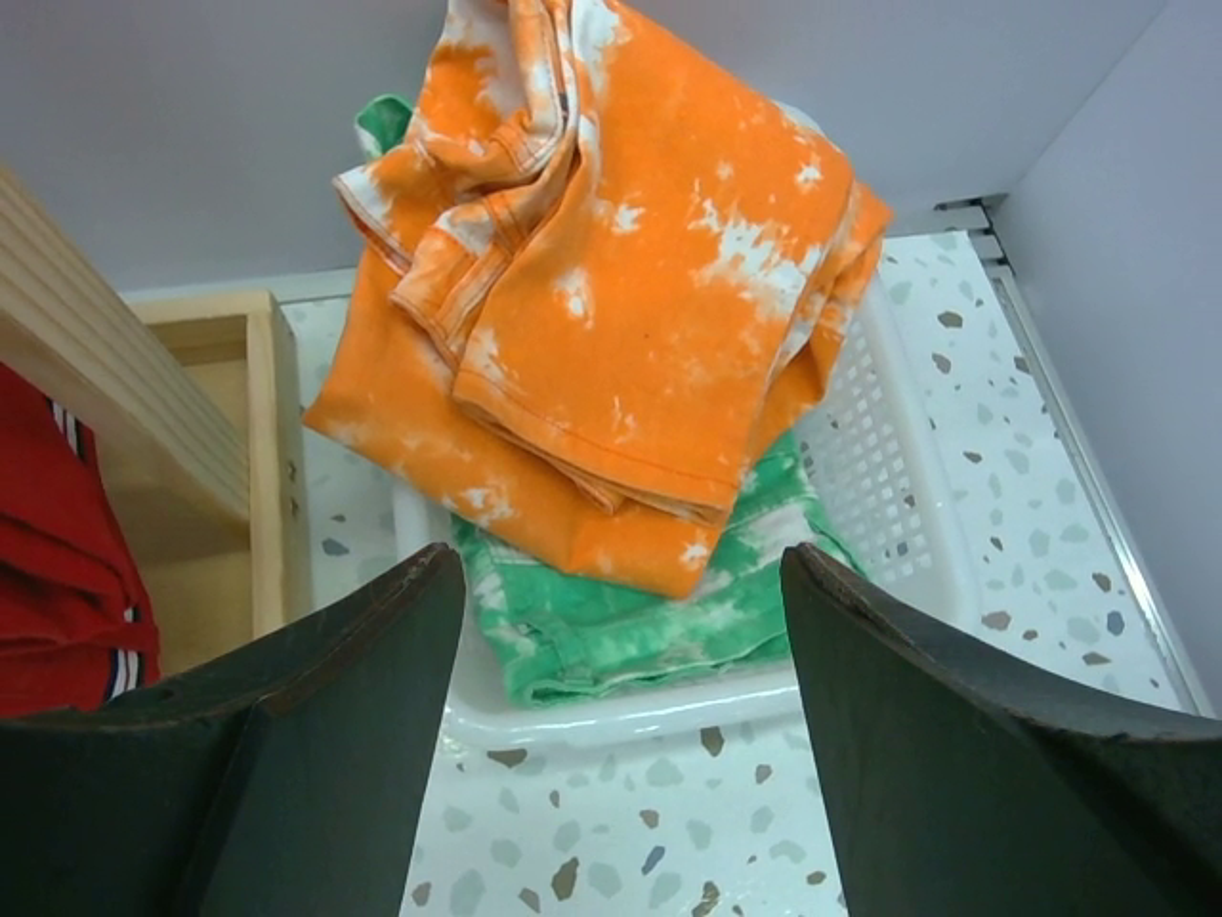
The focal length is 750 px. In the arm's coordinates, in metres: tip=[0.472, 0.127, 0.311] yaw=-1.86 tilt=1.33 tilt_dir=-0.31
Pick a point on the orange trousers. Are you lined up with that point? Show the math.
Orange trousers: at (631, 249)
Going straight down, the gripper lands at: (586, 707)
Error right in the picture ~ 0.015 m
Error up in the picture ~ 0.212 m
Picture right, in the arm's axes = (cos(yaw), sin(yaw)) = (cos(-1.86), sin(-1.86)) = (-0.285, -0.958)
Picture up, in the arm's axes = (-sin(yaw), cos(yaw)) = (0.958, -0.285)
Move = error right * picture right + error up * picture up = 0.015 * (-0.285, -0.958) + 0.212 * (0.958, -0.285) = (0.199, -0.075) m
Target = tip + move = (0.472, 0.127) + (0.199, -0.075) = (0.671, 0.052) m
Distance to move = sqrt(0.199**2 + (-0.075)**2) = 0.213 m
Lined up (within 0.02 m)? 0.213 >= 0.02, so no
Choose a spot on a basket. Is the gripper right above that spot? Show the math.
Basket: at (898, 459)
Going straight down, the gripper lands at: (586, 707)
Error right in the picture ~ 0.161 m
Error up in the picture ~ 0.129 m
Picture right, in the arm's axes = (cos(yaw), sin(yaw)) = (cos(-1.86), sin(-1.86)) = (-0.285, -0.958)
Picture up, in the arm's axes = (-sin(yaw), cos(yaw)) = (0.958, -0.285)
Move = error right * picture right + error up * picture up = 0.161 * (-0.285, -0.958) + 0.129 * (0.958, -0.285) = (0.078, -0.191) m
Target = tip + move = (0.472, 0.127) + (0.078, -0.191) = (0.550, -0.064) m
Distance to move = sqrt(0.078**2 + (-0.191)**2) = 0.206 m
Lined up (within 0.02 m)? 0.206 >= 0.02, so no
